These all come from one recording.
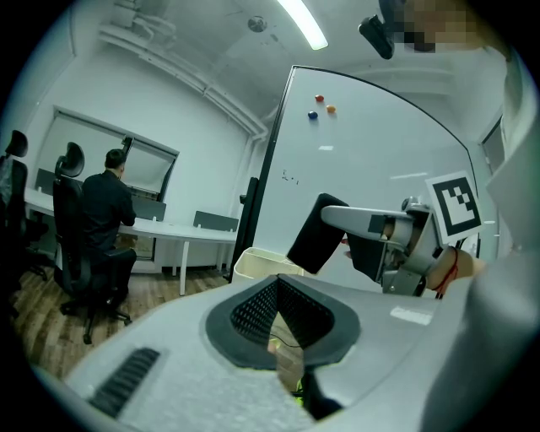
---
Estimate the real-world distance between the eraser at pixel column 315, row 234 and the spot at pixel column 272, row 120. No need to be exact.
10 ft
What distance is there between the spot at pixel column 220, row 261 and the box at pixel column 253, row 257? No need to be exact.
8 ft
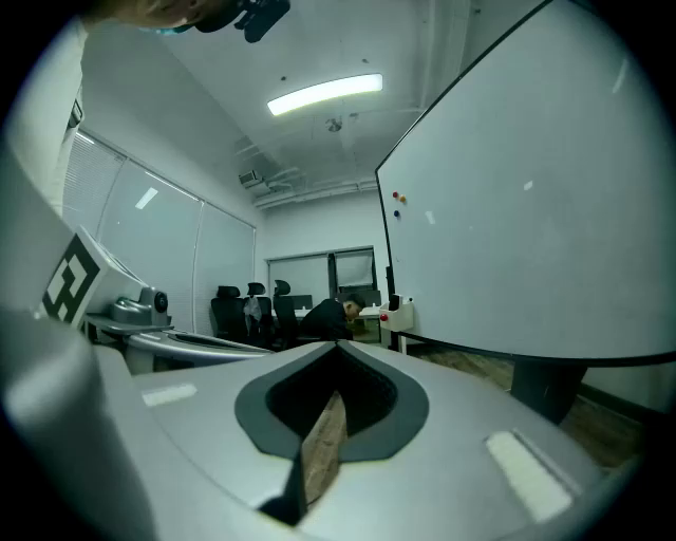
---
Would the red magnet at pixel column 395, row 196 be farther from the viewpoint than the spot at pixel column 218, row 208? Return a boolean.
False
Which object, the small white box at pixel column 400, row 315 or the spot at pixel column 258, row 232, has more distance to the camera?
The spot at pixel column 258, row 232
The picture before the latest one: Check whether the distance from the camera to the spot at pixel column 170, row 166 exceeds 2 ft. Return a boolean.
True
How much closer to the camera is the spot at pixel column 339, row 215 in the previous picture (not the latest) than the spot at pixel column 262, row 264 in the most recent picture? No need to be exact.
9 ft
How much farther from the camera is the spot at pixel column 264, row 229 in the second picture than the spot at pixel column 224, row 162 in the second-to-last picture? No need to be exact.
3 ft
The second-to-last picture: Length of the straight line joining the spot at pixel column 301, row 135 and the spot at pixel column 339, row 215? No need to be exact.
1 ft
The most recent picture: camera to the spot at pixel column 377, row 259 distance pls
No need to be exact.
9 ft
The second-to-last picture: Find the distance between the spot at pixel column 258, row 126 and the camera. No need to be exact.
7 ft
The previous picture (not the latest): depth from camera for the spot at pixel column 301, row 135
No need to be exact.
1 ft
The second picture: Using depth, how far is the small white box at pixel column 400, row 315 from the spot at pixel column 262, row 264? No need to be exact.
10 ft
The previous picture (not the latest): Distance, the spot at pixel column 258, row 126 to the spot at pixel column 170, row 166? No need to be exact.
6 ft
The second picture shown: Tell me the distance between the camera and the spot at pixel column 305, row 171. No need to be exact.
9 ft
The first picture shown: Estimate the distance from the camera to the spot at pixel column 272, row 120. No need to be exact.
8 ft
